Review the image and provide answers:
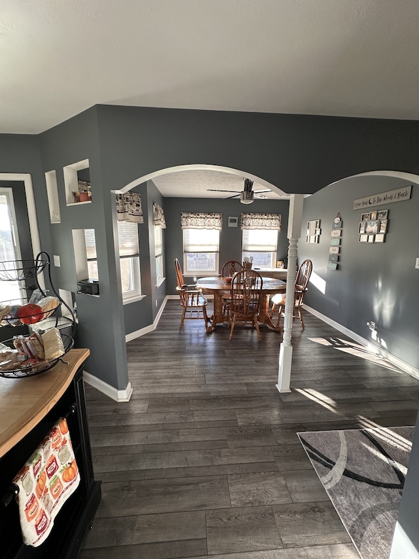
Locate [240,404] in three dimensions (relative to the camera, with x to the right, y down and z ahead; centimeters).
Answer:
(30, 120, 226)

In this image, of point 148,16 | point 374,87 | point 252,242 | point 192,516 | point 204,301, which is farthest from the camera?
point 252,242

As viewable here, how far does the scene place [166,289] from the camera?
597cm

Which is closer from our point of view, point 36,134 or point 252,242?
point 36,134

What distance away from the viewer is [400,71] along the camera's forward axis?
1.47 m

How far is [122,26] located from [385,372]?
3837mm

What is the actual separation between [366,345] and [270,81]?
3.49 m

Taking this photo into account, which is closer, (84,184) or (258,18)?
(258,18)

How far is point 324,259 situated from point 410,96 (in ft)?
9.94

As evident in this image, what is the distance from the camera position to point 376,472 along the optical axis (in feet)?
5.33

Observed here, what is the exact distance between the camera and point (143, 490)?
150cm

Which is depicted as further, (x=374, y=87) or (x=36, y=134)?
(x=36, y=134)

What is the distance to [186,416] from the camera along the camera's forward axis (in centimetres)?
210

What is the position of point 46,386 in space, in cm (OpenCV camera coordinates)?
(-68, 45, 98)

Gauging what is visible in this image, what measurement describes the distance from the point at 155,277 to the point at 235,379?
7.80ft

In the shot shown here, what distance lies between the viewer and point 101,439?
1864 millimetres

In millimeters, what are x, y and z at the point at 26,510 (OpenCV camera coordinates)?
(-631, 795, 813)

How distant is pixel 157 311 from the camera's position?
456 cm

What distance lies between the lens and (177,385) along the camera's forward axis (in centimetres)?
254

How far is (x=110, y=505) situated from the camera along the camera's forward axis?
4.65 ft

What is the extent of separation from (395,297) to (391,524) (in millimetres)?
2398

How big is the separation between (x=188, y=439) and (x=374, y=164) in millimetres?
2793

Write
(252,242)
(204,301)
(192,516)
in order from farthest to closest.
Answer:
(252,242)
(204,301)
(192,516)
